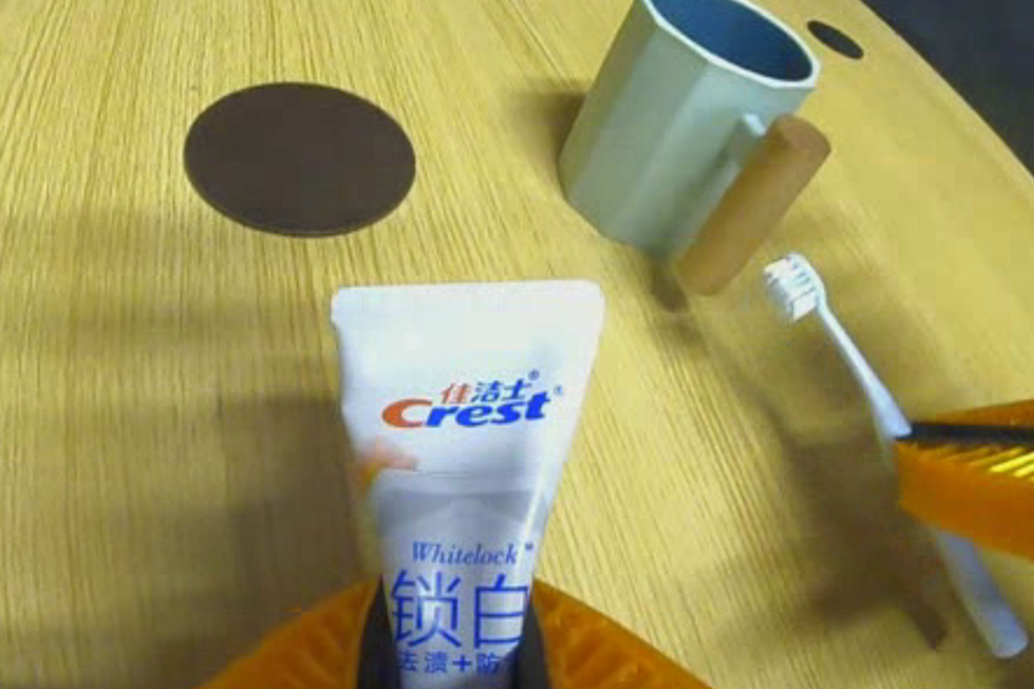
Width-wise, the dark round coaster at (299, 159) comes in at 3 inches.
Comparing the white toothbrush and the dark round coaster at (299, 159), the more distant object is the dark round coaster.
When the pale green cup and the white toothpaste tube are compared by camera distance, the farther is the pale green cup.
